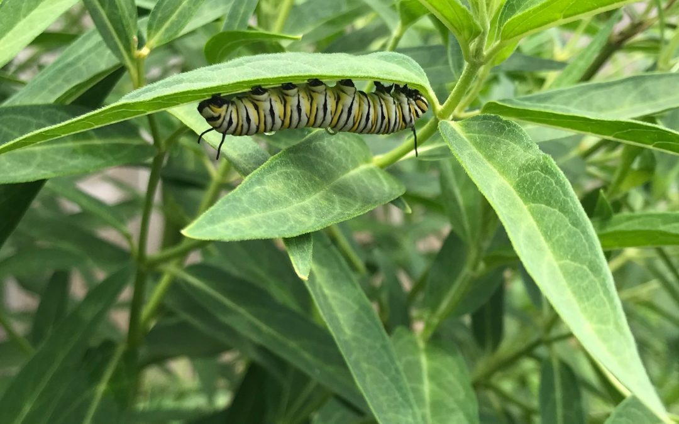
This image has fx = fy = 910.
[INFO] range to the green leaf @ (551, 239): 16.1 centimetres.
